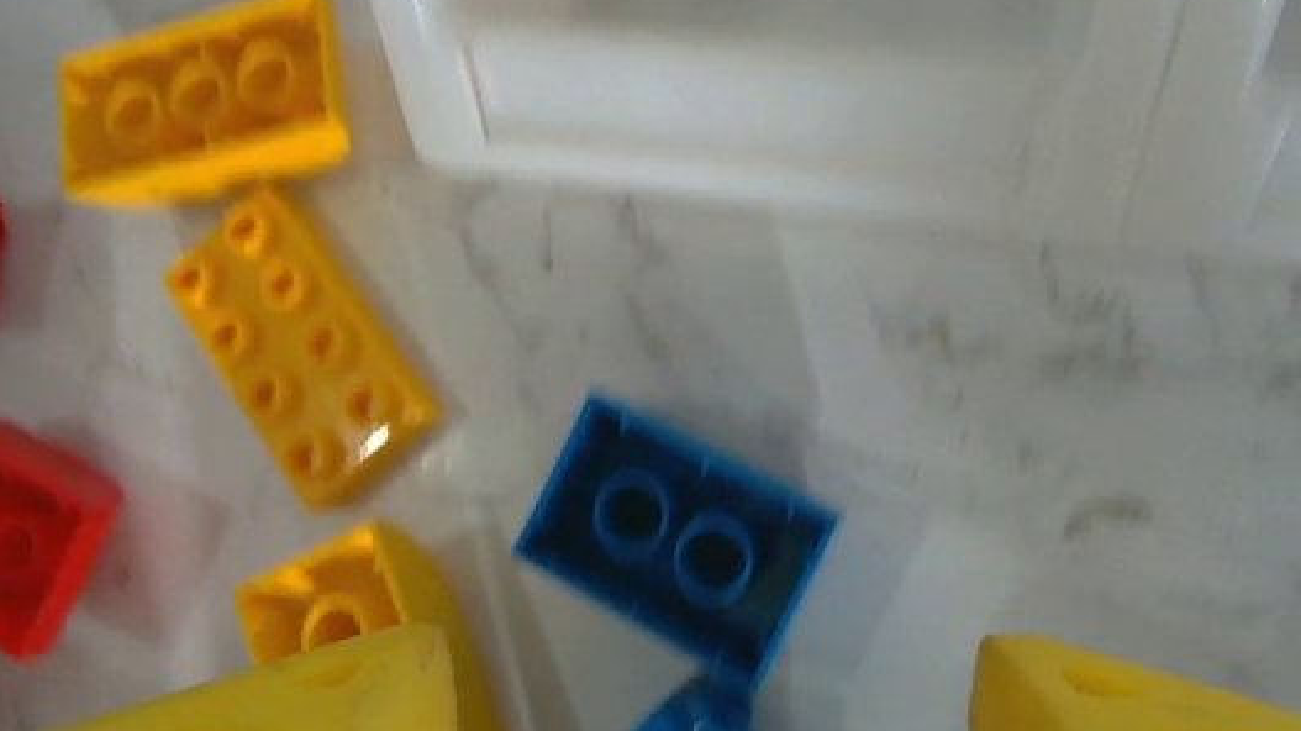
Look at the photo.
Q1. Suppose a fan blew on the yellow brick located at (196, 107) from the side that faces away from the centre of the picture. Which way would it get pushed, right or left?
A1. right

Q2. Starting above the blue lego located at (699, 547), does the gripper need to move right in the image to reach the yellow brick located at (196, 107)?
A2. no

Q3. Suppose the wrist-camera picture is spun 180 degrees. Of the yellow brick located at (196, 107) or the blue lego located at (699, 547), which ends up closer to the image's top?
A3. the blue lego

